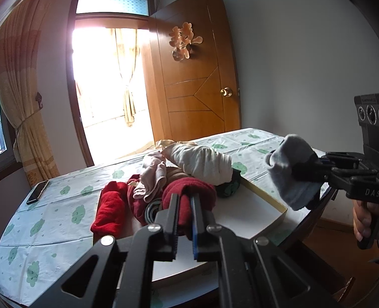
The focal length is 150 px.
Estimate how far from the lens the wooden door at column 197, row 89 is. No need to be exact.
106 cm.
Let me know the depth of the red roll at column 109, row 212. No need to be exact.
22 cm.
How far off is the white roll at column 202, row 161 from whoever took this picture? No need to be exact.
27 cm.
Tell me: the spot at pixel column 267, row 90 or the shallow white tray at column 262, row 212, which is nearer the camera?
The shallow white tray at column 262, row 212.
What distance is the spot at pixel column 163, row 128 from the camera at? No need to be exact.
146 cm.
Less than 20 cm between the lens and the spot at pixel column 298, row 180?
Yes.
